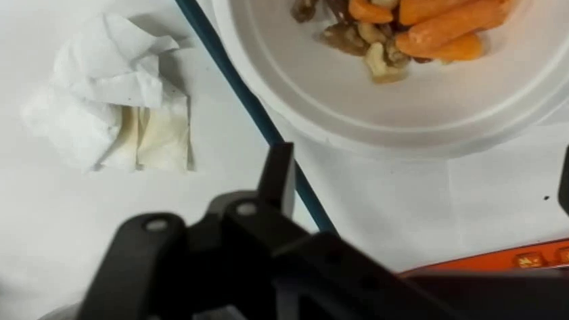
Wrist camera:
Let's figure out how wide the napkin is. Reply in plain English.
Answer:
To fit around the napkin, the fingers should spread 8.9 cm.
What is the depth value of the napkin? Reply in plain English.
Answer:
The distance from the camera to the napkin is 28.0 cm.
